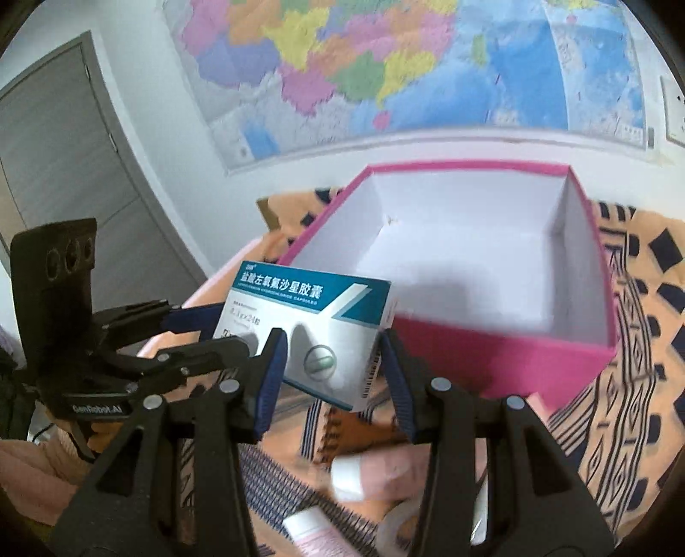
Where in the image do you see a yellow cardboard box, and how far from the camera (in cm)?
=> I'd need a view that shows the yellow cardboard box, and this one doesn't.
quick check: the point at <275, 238> or the medicine carton closer to cam? Answer in a sentence.
=> The point at <275, 238> and the medicine carton differ in depth, and the closer of them is the medicine carton.
What's the camera's distance to the blurred white bottle at <348, 477>? Answer in a sentence.
=> The z-distance from the camera to the blurred white bottle at <348, 477> is 15.0 cm.
Point to a pink box, then give the depth in cm.
=> <505, 360>, 13.4 cm
